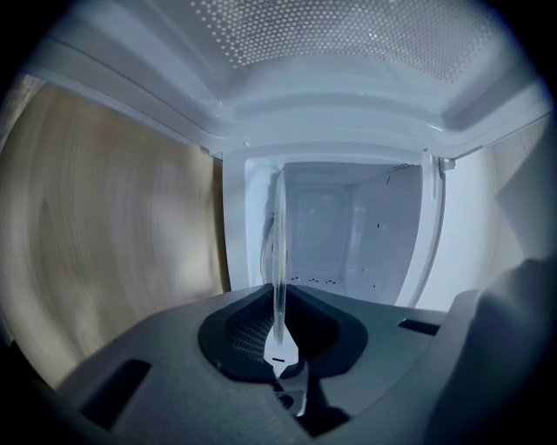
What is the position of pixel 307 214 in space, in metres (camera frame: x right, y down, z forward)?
(0.086, -0.020, 0.378)

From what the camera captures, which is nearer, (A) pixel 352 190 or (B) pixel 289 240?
(A) pixel 352 190

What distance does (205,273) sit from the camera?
0.459 feet

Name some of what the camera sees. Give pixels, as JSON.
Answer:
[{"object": "glass turntable plate", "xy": [279, 252]}]

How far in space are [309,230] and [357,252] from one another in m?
0.15

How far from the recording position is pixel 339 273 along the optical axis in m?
0.37

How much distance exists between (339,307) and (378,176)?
21.1 centimetres

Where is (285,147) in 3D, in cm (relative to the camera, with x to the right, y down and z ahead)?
(0.7, -6.5, 10.6)

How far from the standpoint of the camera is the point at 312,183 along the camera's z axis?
1.133 ft

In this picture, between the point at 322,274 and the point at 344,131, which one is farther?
the point at 322,274

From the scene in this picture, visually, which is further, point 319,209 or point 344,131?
point 319,209

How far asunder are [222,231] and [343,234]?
32.4 centimetres

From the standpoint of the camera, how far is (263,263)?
22.2cm

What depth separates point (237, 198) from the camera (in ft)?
0.43

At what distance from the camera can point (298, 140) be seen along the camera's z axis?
96mm

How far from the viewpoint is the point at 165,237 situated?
0.302 feet

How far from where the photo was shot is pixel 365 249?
0.26 m

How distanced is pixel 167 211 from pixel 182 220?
0.058 feet
